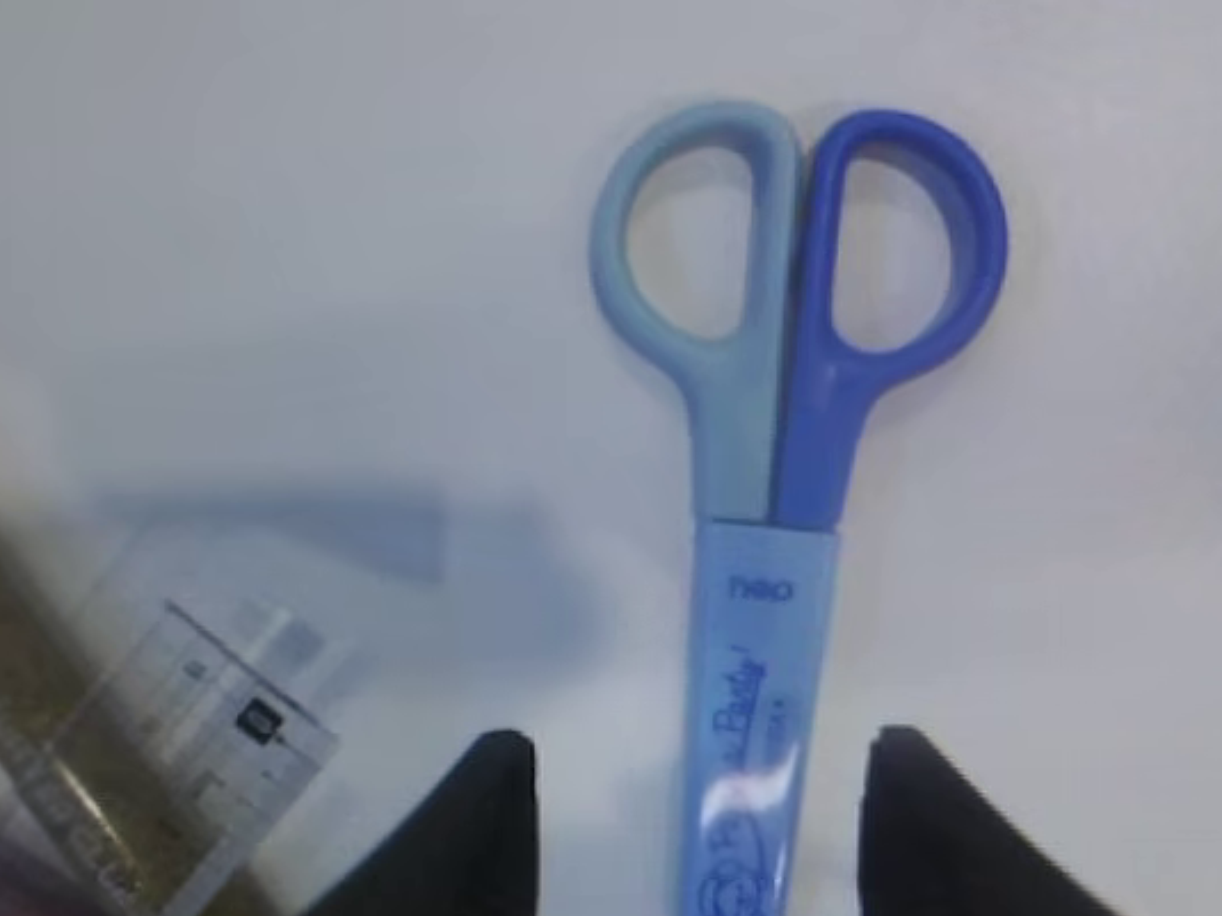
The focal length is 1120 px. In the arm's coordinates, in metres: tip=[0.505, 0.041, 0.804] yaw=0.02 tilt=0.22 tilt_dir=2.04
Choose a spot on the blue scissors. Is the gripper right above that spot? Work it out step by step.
Blue scissors: at (770, 526)
Going straight down, the gripper lands at: (724, 723)
Offset right in the picture ≈ 0.007 m
Offset up in the picture ≈ 0.028 m
Picture right, in the arm's axes = (cos(yaw), sin(yaw)) = (cos(0.02), sin(0.02)) = (1.000, 0.020)
Picture up, in the arm's axes = (-sin(yaw), cos(yaw)) = (-0.020, 1.000)
Move = offset right × picture right + offset up × picture up = 0.007 × (1.000, 0.020) + 0.028 × (-0.020, 1.000) = (0.006, 0.028) m
Target = tip + move = (0.505, 0.041) + (0.006, 0.028) = (0.511, 0.069) m
Length of the move = √(0.006² + 0.028²) = 0.029 m
Lined up (within 0.02 m)? 0.029 ≥ 0.02, so no
